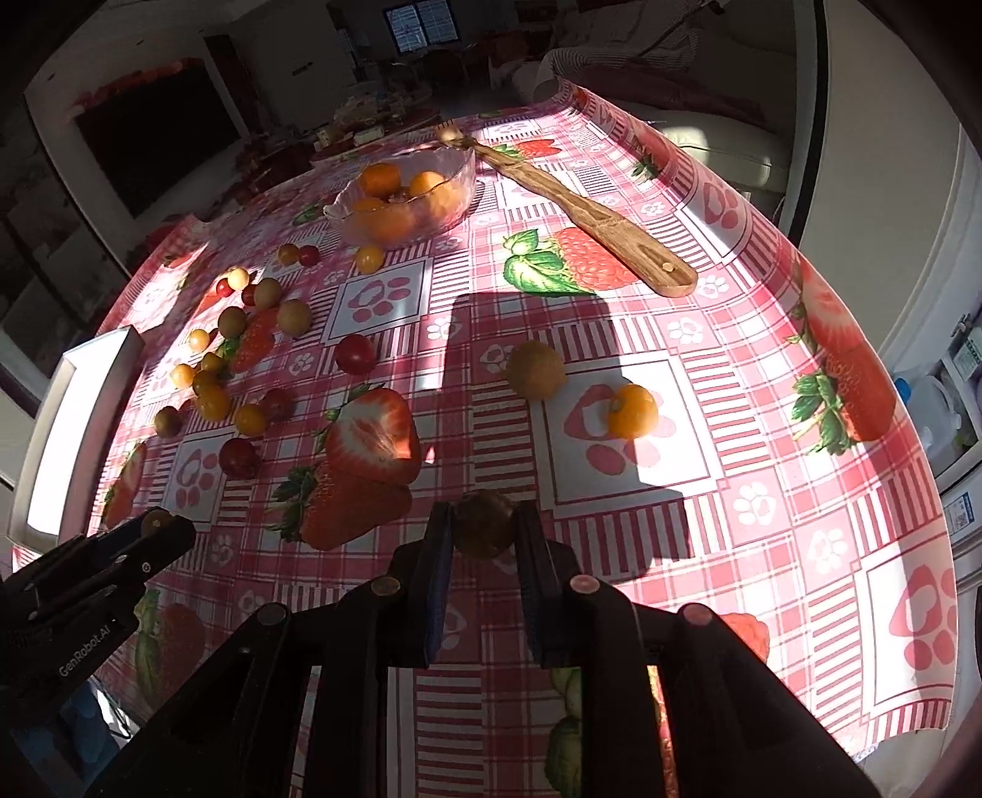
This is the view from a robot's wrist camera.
(1) If you walked around to the far side and faced the camera, would the brownish fruit @ 537,372 be on your left or right relative to the red cherry tomato @ 356,356?
A: left
B: right
Solution: A
(2) Along the camera's left-right direction, which way would the brownish fruit @ 537,372 have to move to get closer to the red cherry tomato @ 356,356: right or left?
A: left
B: right
Solution: A
